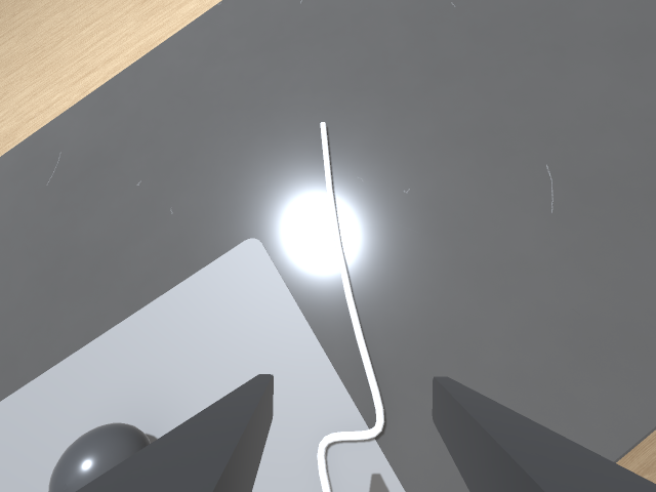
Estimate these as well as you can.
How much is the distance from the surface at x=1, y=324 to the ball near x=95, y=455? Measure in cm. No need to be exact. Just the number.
20
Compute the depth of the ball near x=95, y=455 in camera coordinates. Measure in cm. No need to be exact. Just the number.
20
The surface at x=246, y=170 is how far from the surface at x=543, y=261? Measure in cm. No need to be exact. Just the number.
26
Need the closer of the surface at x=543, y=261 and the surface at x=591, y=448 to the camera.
surface at x=591, y=448
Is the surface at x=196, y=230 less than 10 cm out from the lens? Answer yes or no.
No.
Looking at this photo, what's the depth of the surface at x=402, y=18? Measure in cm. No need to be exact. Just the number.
34
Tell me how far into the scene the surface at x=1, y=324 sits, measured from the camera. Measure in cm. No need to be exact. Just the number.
31
